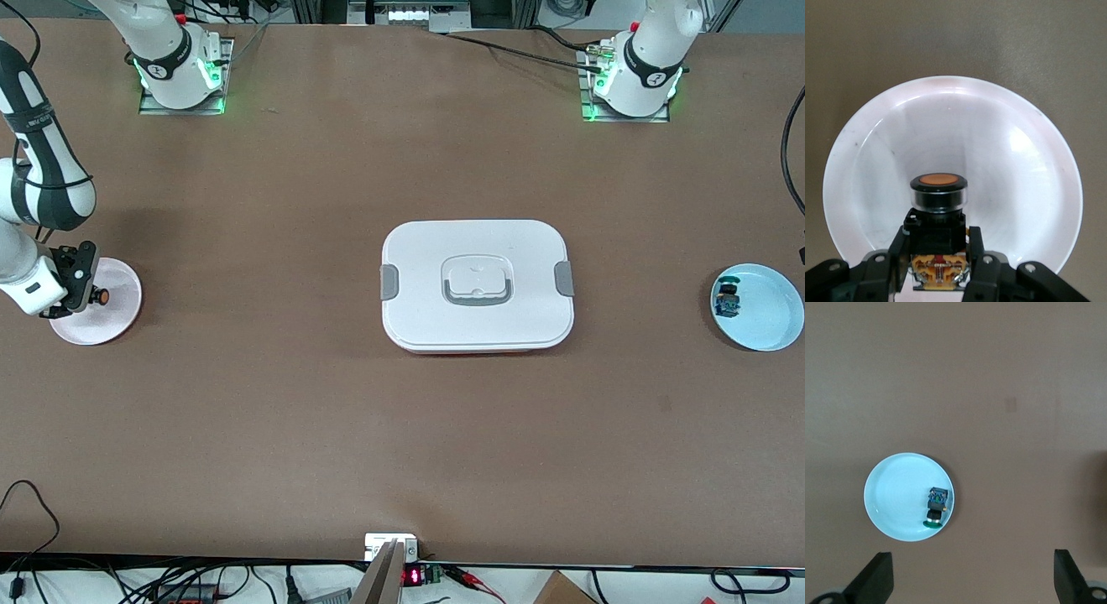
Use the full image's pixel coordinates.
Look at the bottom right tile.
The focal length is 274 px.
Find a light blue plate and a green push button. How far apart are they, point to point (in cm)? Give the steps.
Light blue plate: at (889, 496), depth ≈ 57.4 cm
Green push button: at (935, 507), depth ≈ 54.5 cm
Offset in the image plane ≈ 10.4 cm
Depth offset = 57.4 - 54.5 = 2.9 cm
Straight-line distance = √(offset in the image plane² + depth offset²) = √(10.4² + 2.9²) = 10.8 cm
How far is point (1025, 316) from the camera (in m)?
0.546
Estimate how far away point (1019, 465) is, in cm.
57.1
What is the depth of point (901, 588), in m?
0.594
